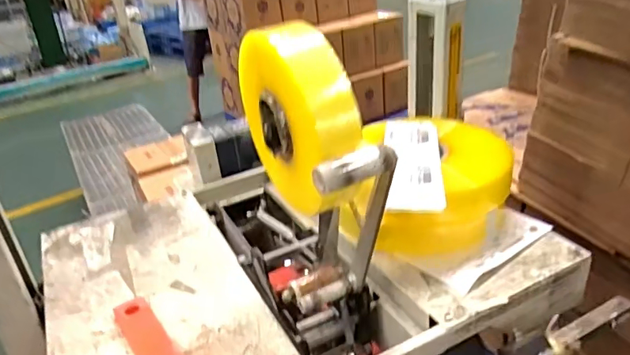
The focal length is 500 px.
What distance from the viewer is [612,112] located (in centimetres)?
97.1

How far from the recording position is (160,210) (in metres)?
0.902

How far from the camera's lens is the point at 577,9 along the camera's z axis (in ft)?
3.273

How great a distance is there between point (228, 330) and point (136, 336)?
0.114 m

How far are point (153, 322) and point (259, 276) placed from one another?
0.523 feet

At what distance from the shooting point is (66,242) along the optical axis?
2.712ft

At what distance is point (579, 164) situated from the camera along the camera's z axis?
1.067 meters

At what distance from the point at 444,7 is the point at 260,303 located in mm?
560

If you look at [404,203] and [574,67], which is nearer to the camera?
[404,203]

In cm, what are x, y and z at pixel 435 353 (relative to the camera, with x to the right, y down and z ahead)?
(14.3, 20.8, 58.9)

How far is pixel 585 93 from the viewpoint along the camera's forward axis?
1.015 m

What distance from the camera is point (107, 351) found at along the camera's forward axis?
601 millimetres

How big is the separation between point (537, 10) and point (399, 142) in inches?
52.94

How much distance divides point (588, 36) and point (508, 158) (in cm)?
41.6

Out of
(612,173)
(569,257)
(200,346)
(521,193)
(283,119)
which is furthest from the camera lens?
(521,193)

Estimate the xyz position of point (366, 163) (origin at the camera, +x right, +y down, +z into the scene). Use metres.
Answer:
(0.049, -0.013, 0.470)

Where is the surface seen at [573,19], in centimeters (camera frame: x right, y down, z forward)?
(52.7, -32.2, 101.1)

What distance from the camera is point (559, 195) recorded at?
44.61 inches

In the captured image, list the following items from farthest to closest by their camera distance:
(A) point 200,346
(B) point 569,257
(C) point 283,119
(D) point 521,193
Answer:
1. (D) point 521,193
2. (B) point 569,257
3. (A) point 200,346
4. (C) point 283,119

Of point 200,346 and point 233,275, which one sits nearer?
point 200,346

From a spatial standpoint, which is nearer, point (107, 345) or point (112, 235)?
point (107, 345)

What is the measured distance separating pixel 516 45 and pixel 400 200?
1.530 metres

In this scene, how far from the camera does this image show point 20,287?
67.4 cm
